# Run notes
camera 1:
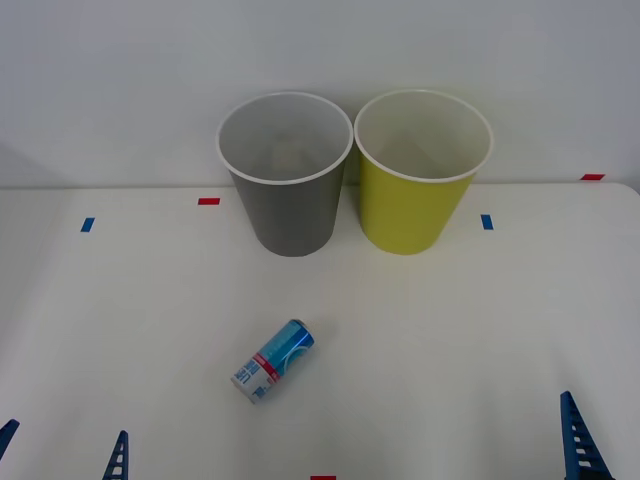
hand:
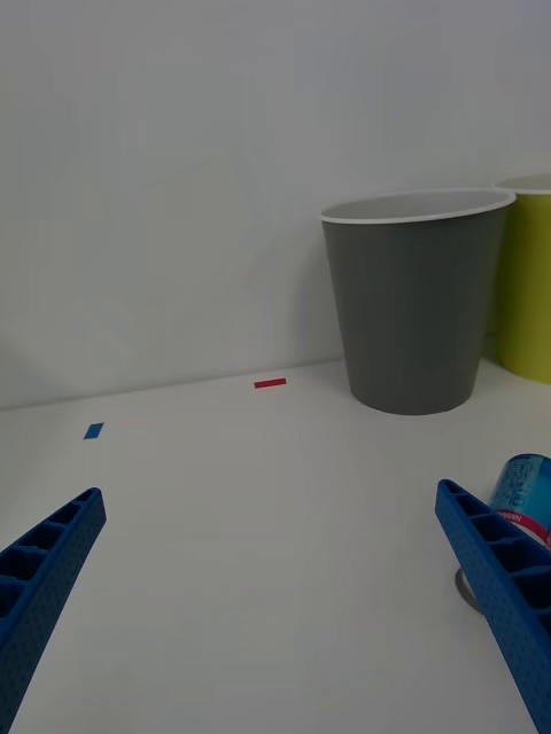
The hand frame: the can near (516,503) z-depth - 13 inches
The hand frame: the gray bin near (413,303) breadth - 7 inches
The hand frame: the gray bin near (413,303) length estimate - 11 inches
